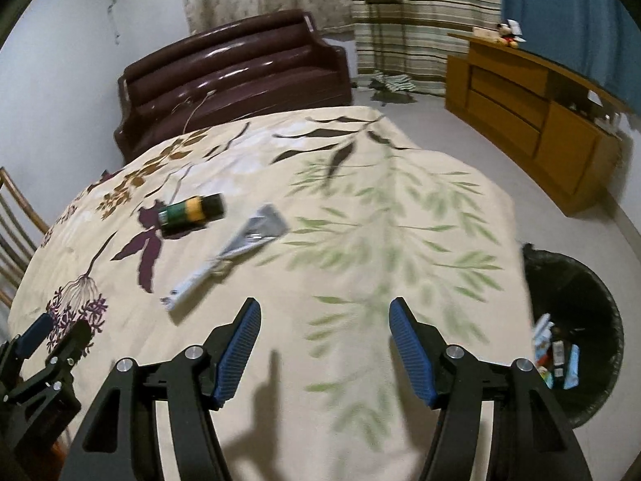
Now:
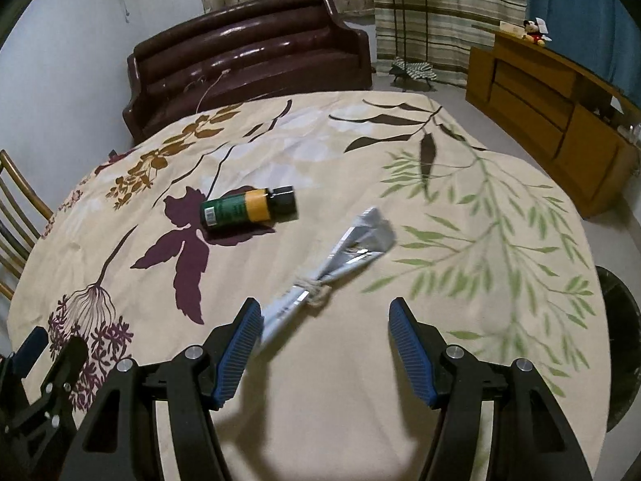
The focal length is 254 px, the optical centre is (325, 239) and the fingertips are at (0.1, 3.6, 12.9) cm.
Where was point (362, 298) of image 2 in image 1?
[254, 270]
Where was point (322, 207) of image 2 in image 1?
[244, 208]
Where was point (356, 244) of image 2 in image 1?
[252, 231]
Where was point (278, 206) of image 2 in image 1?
[208, 208]
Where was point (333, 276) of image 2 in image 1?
[232, 254]
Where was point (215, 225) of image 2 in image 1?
[167, 224]
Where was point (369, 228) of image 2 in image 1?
[262, 219]
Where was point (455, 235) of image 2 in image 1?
[341, 221]
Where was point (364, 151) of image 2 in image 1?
[286, 162]
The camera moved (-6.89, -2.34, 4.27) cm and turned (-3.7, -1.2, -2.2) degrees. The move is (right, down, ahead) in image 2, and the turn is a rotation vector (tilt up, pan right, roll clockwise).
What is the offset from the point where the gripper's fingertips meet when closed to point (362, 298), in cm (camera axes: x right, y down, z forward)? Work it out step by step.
In image 1: (254, 270)
Lens distortion: small
Corrected for the turn = (254, 270) rotated by (3.7, 1.2, 2.2) degrees = (259, 251)
Parallax in x = 259 - 362 = -103 px
Pixels from centre = 259 - 325 = -66 px
Depth = (focal length * move right - pixels from centre * move ahead) / parallax = (254 * (-6.89) - (-66) * 4.27) / (-103) = (-1750.06 - (-281.82)) / (-103) = -1468.24 / (-103) = 14.3 cm
Right of the camera = (x - centre x) * depth / focal length = (362 - 325) * 14.3 / 254 = 2.1 cm
Down from the camera = (y - centre y) * depth / focal length = (298 - 239) * 14.3 / 254 = 3.3 cm
From the fingertips = (right, down, depth) - fingertips = (2.1, 3.3, 14.3) - (0.1, 3.6, 12.9) = (2.0, -0.3, 1.4) cm
Is that point where the fingertips would close? maybe
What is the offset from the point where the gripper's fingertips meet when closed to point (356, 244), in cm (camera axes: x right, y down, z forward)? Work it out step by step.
In image 1: (252, 231)
Lens distortion: small
Corrected for the turn = (252, 231) rotated by (3.7, 1.2, 2.2) degrees = (258, 212)
Parallax in x = 258 - 356 = -98 px
Pixels from centre = 258 - 325 = -67 px
Depth = (focal length * move right - pixels from centre * move ahead) / parallax = (254 * (-6.89) - (-67) * 4.27) / (-98) = (-1750.06 - (-286.09)) / (-98) = -1463.97 / (-98) = 14.9 cm
Right of the camera = (x - centre x) * depth / focal length = (356 - 325) * 14.9 / 254 = 1.8 cm
Down from the camera = (y - centre y) * depth / focal length = (244 - 239) * 14.9 / 254 = 0.3 cm
From the fingertips = (right, down, depth) - fingertips = (1.8, 0.3, 14.9) - (0.1, 3.6, 12.9) = (1.7, -3.3, 2.0) cm
Is that point where the fingertips would close? no
